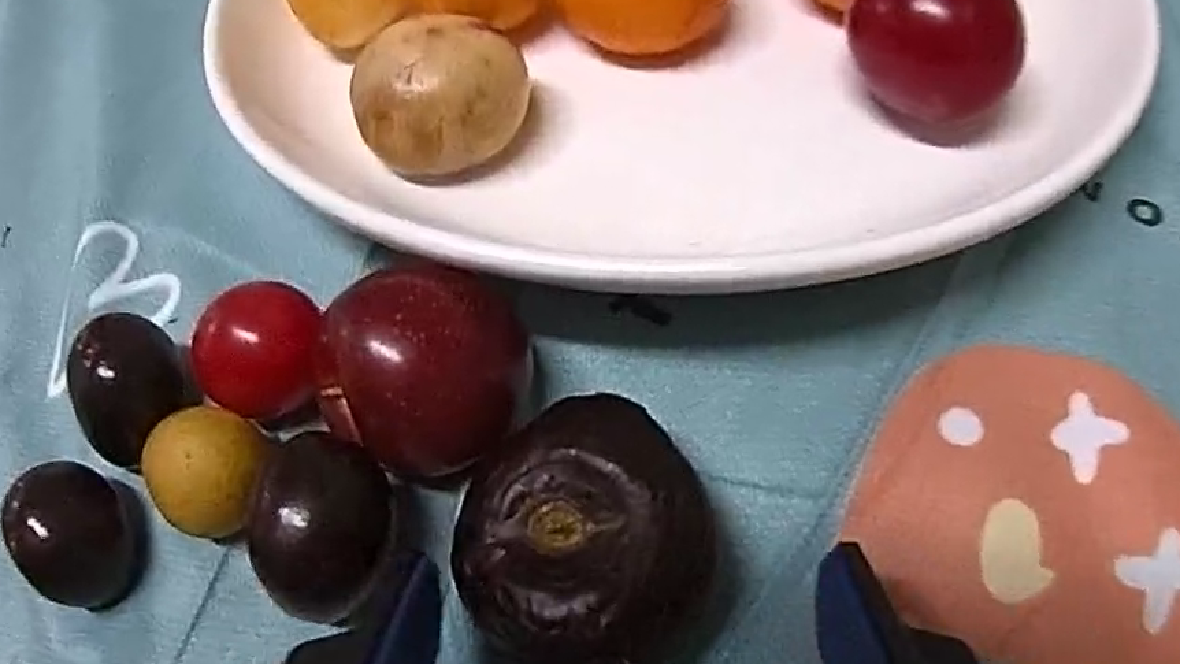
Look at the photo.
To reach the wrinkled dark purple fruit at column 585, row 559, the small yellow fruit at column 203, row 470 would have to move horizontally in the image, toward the right.
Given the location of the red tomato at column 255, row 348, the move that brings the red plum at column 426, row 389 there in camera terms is 38 mm to the left, 7 mm up and 13 mm forward.
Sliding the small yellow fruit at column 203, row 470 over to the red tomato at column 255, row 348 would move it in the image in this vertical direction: up.
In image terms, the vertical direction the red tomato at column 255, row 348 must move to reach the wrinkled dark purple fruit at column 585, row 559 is down.
